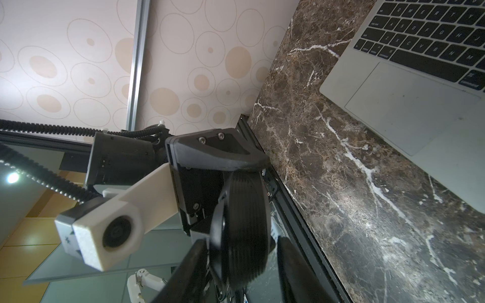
If you stood in front of the camera looking at it, would the keyboard located at (x=428, y=35) be on your left?
yes
With columns numbered from the right edge, is the column shift that would bring the keyboard located at (x=428, y=35) to the centre positive or negative?
positive
